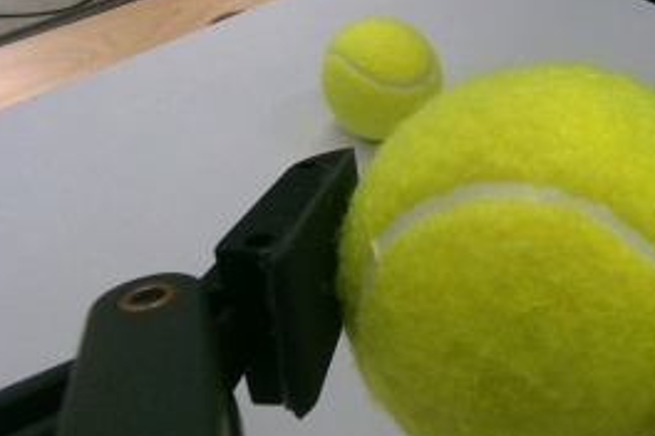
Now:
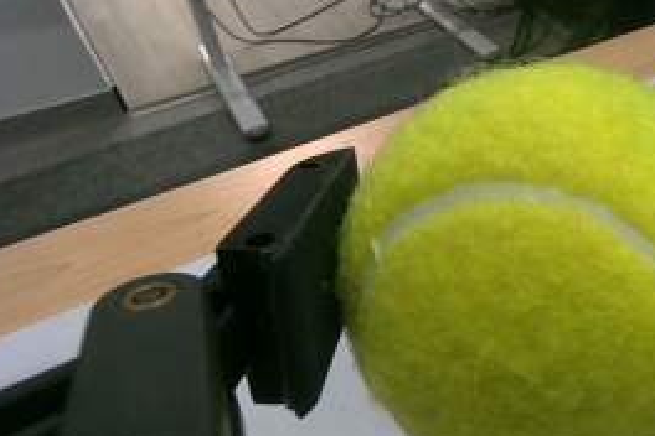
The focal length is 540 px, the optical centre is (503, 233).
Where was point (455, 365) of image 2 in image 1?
moved
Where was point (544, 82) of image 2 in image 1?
moved
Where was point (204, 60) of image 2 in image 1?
out of view
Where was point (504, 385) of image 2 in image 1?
moved
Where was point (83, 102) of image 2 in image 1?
out of view
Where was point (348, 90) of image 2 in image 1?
hidden
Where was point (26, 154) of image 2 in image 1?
out of view
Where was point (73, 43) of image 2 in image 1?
out of view
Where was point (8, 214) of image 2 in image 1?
out of view
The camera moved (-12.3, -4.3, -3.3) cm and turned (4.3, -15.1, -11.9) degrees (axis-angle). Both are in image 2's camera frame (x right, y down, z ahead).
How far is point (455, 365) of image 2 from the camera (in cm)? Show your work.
In image 1: it moved, so can't triangulate
Depth ≈ 7.7 cm
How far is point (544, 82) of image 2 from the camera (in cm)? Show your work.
In image 1: it moved, so can't triangulate
Depth ≈ 8.2 cm
